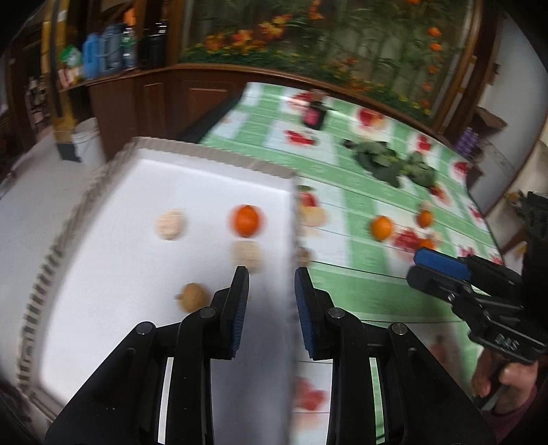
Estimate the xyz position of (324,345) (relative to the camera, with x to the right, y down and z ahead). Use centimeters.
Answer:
(2.0, 4.5, 6.8)

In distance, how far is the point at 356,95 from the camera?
1014 millimetres

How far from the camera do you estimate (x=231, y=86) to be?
103.5cm

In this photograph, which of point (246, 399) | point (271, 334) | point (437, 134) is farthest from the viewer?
point (437, 134)

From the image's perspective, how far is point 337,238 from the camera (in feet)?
0.829

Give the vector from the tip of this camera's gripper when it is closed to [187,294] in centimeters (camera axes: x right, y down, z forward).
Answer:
(-6.7, 2.1, 2.3)

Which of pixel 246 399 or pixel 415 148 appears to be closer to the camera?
pixel 246 399

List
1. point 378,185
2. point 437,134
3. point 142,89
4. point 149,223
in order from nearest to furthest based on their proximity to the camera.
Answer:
point 149,223 < point 378,185 < point 142,89 < point 437,134

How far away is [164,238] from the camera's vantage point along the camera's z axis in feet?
0.625

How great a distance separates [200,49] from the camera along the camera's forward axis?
2.907 feet

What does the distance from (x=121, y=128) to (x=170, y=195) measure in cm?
135.8

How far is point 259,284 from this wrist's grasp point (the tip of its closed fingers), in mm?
65

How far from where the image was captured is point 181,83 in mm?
998

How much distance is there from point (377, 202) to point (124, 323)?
0.372 meters

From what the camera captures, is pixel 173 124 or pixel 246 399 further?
pixel 173 124

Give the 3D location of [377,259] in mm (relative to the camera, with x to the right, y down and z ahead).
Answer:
(135, 45, 242)

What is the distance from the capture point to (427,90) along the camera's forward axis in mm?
928

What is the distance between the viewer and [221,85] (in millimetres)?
1028

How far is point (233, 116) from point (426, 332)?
52.0 centimetres

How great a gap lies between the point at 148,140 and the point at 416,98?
1.574 m

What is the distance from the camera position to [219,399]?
4.63 inches

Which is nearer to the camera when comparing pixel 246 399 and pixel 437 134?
pixel 246 399

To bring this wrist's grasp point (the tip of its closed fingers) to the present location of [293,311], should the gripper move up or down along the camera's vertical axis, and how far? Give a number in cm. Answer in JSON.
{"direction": "down", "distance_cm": 4.4}

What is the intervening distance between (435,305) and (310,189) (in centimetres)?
25.3

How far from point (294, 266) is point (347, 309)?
7.5 centimetres

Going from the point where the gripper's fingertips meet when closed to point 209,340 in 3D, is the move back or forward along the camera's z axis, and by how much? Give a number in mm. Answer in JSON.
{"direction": "back", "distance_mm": 61}

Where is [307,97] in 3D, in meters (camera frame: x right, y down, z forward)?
(0.098, -0.344, 0.492)
